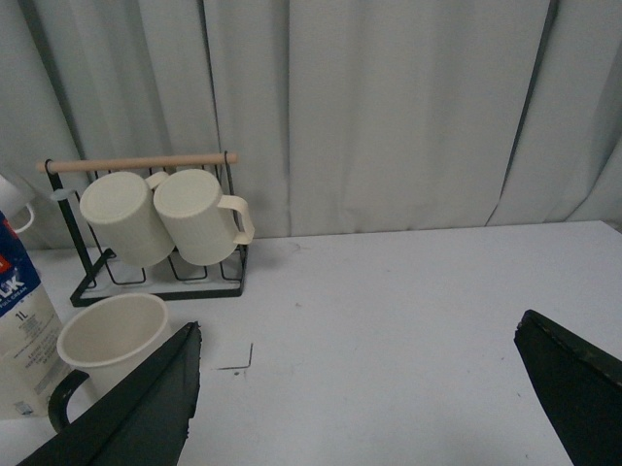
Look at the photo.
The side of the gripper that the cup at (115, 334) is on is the left.
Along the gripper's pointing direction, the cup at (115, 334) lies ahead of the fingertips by 8.4 inches.
